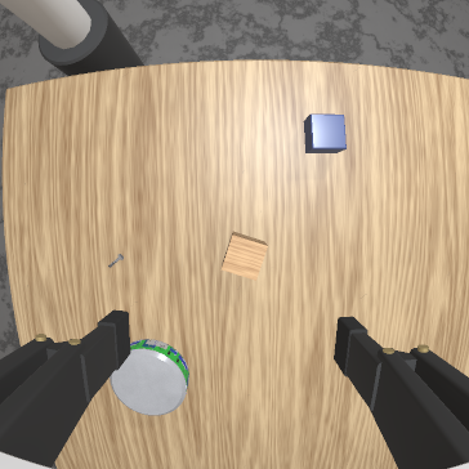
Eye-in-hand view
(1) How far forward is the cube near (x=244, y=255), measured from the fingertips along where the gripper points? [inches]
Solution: Looks like 6.3 in.
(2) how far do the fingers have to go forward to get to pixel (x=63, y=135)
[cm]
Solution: About 18.7 cm.
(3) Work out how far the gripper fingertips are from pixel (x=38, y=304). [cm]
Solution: Close to 30.8 cm.
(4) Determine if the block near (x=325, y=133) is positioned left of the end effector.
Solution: No.
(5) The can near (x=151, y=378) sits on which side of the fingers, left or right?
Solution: For the can near (x=151, y=378), it's left.
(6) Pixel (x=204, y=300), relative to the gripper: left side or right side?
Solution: Left, as far as I can tell.
